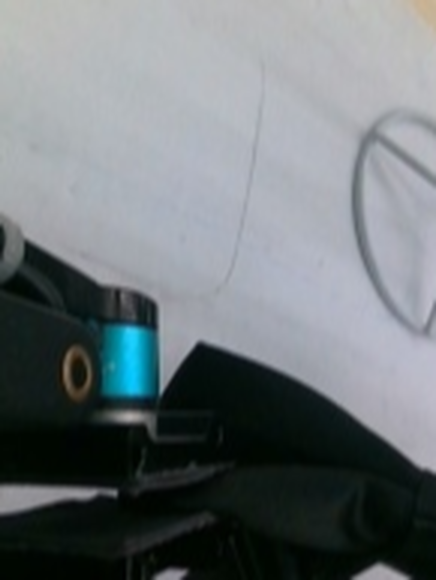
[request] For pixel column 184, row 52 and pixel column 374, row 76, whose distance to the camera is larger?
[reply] pixel column 374, row 76
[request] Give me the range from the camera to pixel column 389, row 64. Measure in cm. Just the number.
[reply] 41.7
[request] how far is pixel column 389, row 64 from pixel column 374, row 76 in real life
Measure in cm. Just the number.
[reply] 1.9
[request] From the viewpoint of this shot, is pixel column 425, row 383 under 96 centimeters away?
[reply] Yes
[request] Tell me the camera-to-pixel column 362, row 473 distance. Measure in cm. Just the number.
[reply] 8.7
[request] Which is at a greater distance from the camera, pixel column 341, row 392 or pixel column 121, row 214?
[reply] pixel column 341, row 392
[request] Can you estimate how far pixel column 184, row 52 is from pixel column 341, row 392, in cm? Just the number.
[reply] 17.7
